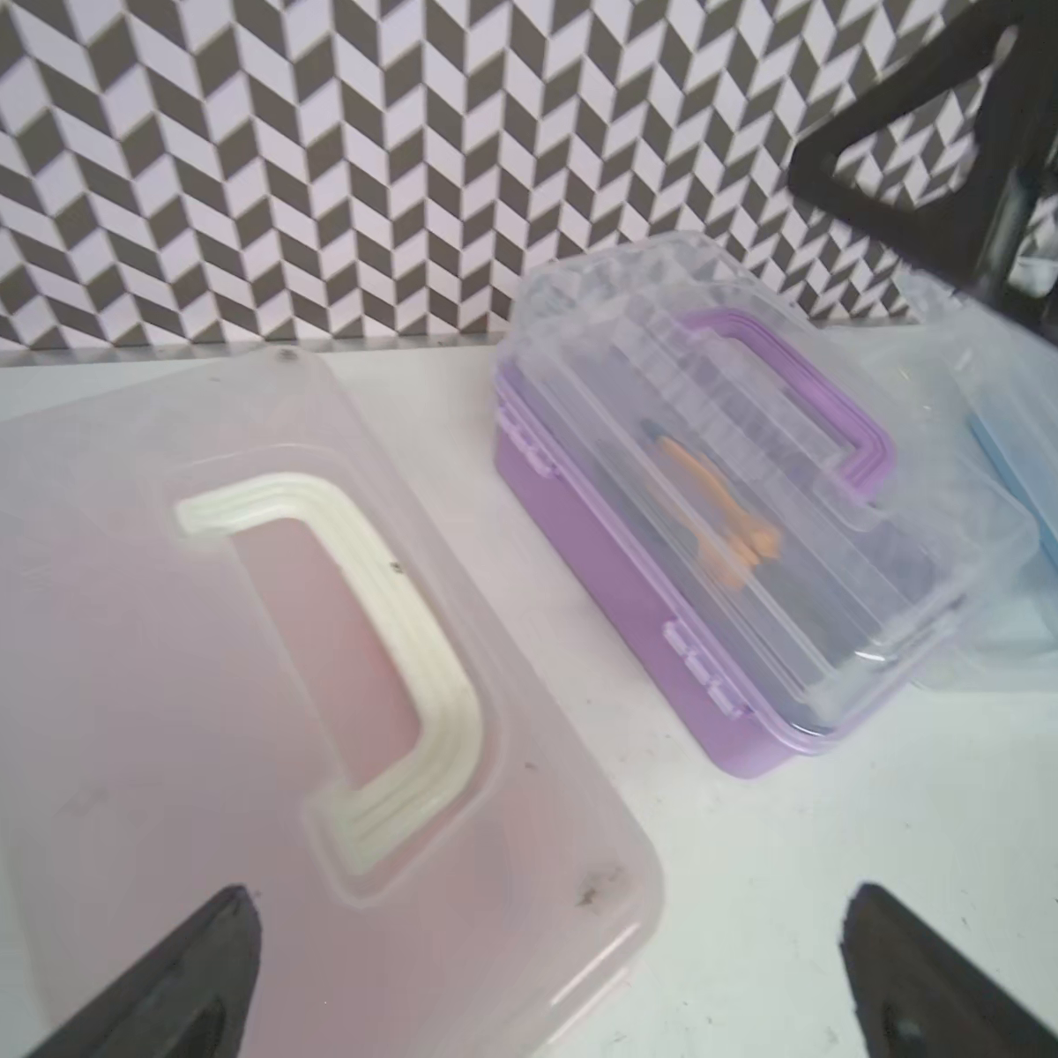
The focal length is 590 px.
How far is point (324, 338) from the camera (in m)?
0.483
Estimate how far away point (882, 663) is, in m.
0.262
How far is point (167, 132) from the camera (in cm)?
35.7
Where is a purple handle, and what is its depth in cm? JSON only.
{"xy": [865, 472], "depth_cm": 29.8}
